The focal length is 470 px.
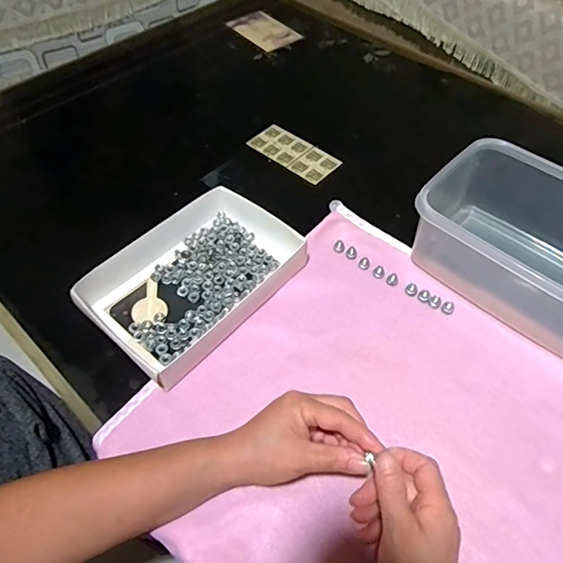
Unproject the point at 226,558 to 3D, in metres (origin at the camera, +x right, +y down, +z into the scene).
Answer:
(-0.041, 0.208, 0.352)

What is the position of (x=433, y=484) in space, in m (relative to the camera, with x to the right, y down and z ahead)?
(0.108, 0.144, 0.332)

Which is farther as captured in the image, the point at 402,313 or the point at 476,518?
the point at 402,313

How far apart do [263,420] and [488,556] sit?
19.9 cm

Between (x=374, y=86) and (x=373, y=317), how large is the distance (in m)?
0.428

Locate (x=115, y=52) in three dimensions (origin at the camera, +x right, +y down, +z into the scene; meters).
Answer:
(-0.273, -0.377, 0.768)

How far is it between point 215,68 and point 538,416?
0.663 meters

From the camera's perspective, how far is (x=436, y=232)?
1.674 ft

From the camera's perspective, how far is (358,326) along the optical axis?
482mm

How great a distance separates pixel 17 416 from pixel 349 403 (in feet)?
1.132

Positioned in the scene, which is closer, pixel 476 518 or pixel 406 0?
pixel 476 518

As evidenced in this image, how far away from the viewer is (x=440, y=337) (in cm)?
47.5

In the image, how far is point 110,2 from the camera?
117.1 cm

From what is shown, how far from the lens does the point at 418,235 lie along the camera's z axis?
1.689ft

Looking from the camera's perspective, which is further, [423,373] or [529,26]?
[529,26]

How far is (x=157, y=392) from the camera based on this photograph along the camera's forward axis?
43.0cm

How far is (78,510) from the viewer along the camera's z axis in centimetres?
32.9

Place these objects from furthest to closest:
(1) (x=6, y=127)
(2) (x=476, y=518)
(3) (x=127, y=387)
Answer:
(1) (x=6, y=127), (3) (x=127, y=387), (2) (x=476, y=518)

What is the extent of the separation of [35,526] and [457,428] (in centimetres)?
34.2

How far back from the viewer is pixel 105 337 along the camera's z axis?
0.463 m

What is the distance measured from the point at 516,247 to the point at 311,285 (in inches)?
9.86

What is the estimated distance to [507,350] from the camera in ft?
1.534

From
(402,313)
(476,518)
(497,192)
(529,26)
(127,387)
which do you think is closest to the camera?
(476,518)
